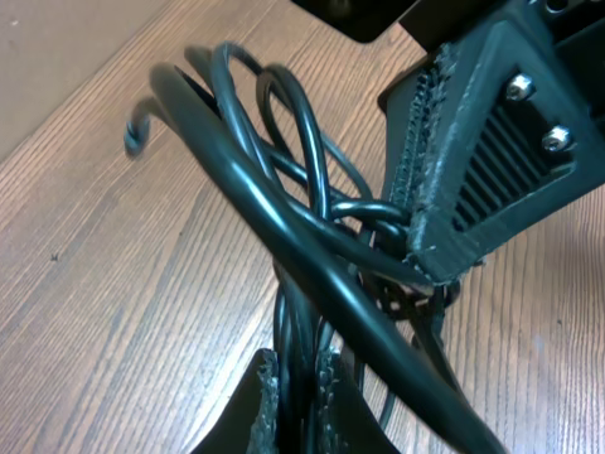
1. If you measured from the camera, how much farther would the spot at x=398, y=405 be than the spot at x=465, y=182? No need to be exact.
Approximately 0.23 metres.
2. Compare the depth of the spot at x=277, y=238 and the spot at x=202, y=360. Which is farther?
The spot at x=202, y=360.
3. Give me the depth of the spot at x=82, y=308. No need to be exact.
Approximately 0.40 metres.
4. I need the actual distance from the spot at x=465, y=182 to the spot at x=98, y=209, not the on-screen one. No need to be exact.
Approximately 0.44 metres.
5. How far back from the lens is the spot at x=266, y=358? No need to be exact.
Approximately 0.09 metres.
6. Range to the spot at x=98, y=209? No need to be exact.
Approximately 0.46 metres.
